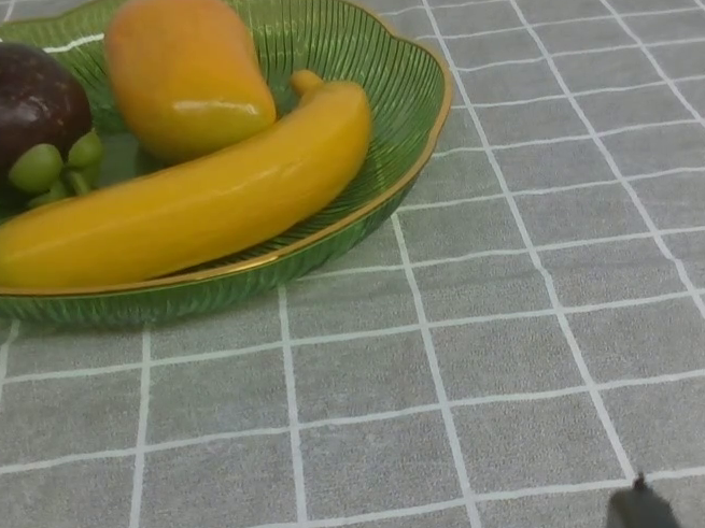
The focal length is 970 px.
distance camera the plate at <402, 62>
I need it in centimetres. 43.8
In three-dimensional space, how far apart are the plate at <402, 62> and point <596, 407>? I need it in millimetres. 198
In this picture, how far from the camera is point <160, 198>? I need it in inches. 13.8
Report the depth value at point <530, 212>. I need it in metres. 0.392
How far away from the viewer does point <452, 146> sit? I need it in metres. 0.438
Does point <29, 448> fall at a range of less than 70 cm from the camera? Yes.
